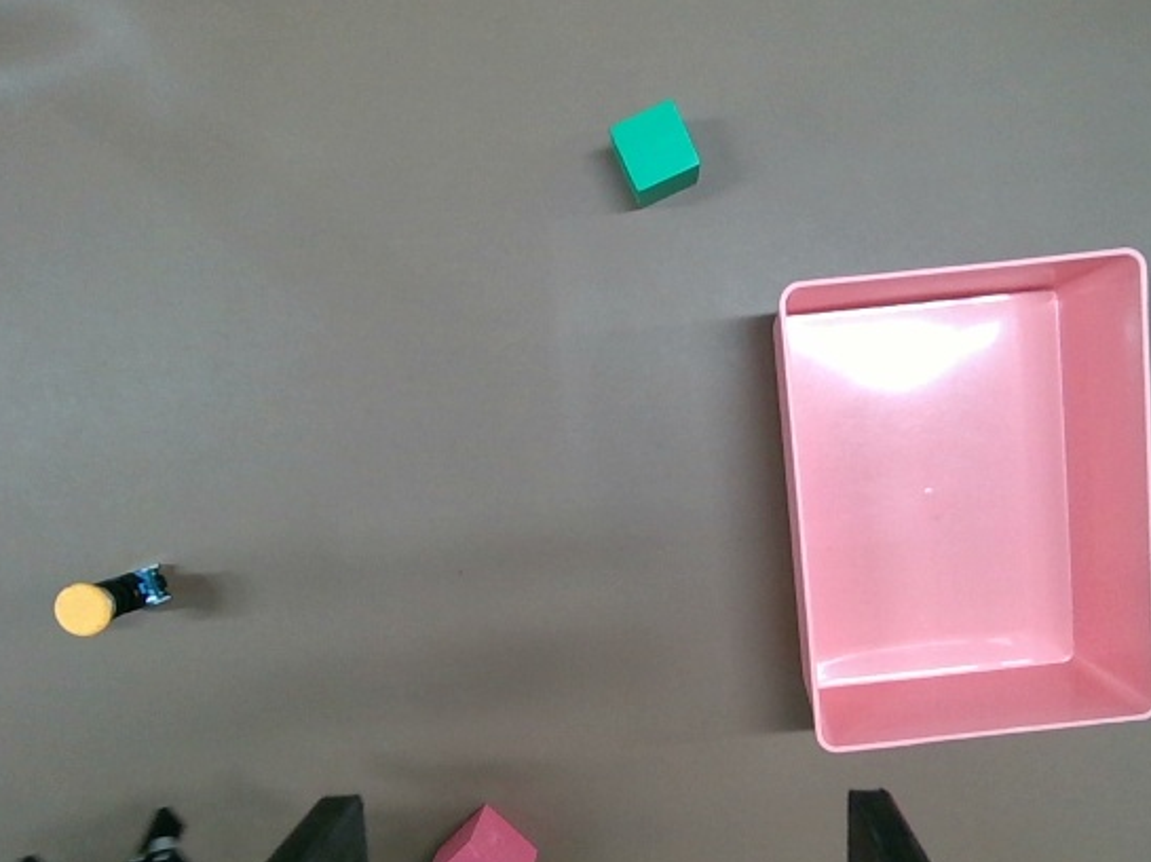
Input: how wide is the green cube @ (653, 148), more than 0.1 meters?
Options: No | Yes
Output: No
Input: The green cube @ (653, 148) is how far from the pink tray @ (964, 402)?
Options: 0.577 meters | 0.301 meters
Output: 0.301 meters
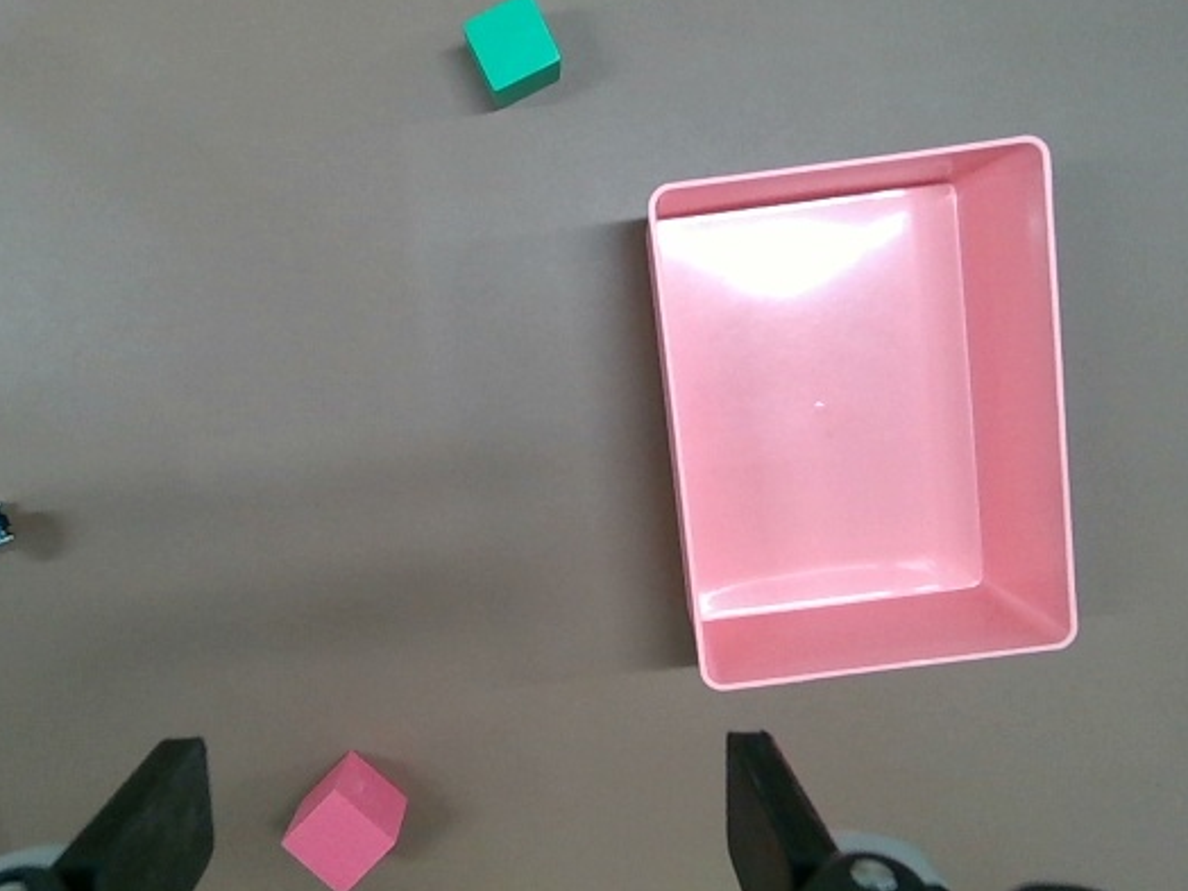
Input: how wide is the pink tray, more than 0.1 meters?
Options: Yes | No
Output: Yes
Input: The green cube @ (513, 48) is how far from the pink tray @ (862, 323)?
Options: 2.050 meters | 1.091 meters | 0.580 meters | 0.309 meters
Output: 0.309 meters
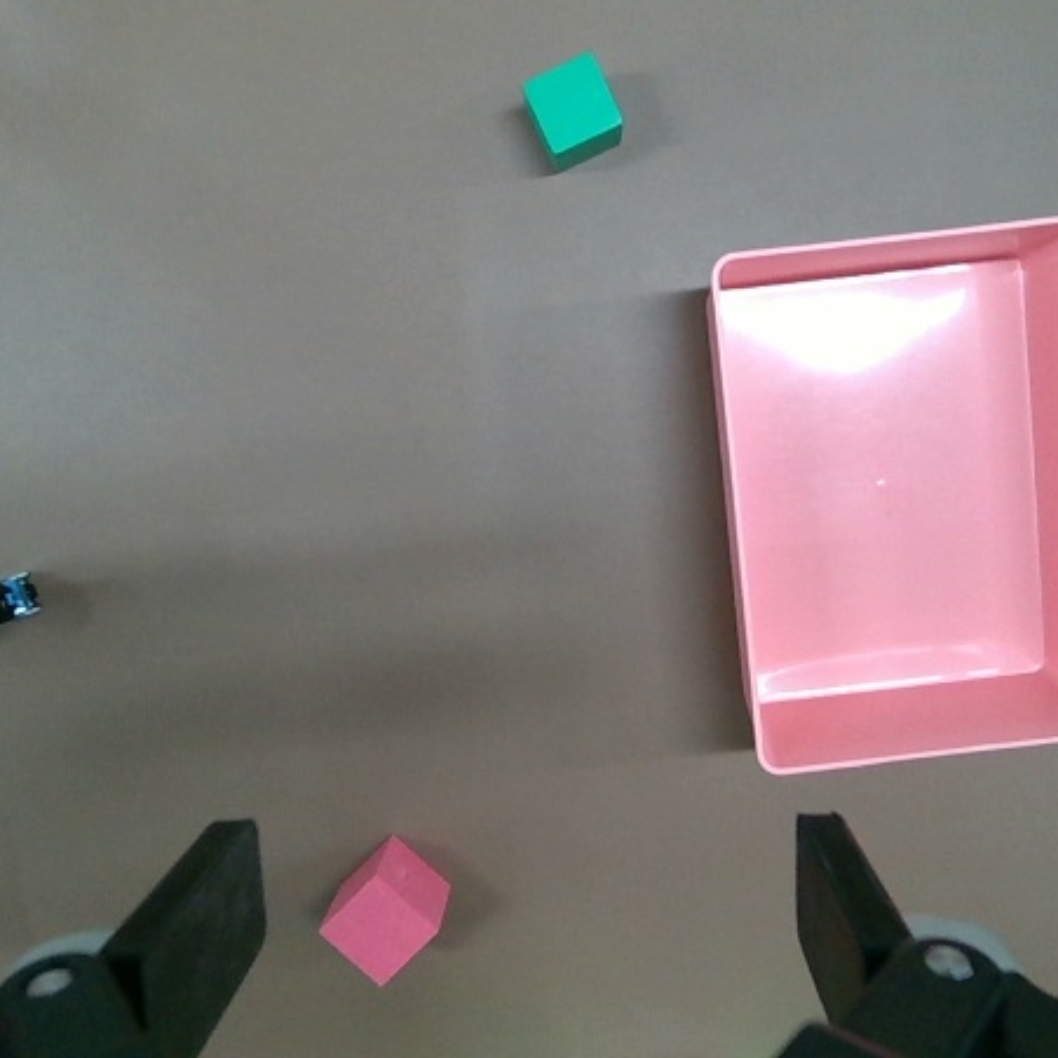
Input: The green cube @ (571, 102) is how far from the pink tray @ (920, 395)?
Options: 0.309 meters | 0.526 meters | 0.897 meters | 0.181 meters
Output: 0.309 meters
